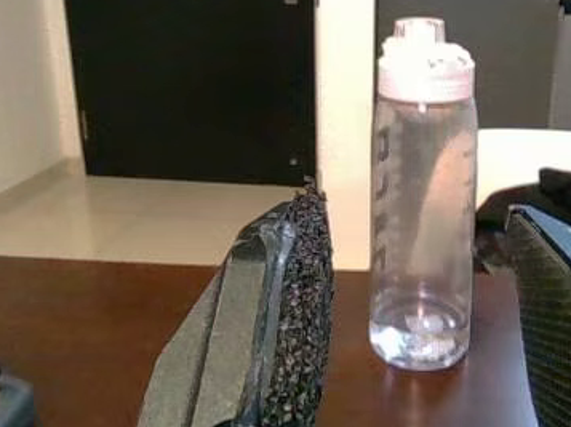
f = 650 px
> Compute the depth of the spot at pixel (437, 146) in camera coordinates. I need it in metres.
Roughly 0.435 metres.
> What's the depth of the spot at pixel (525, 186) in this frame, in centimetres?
Somewhere near 84.5 centimetres.
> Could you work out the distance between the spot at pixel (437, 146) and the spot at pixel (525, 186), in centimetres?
Best guess: 46.3 centimetres.
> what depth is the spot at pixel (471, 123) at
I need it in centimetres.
43.7 centimetres.
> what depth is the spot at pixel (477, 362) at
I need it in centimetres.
I'd say 50.2 centimetres.
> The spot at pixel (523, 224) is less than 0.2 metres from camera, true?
Yep.
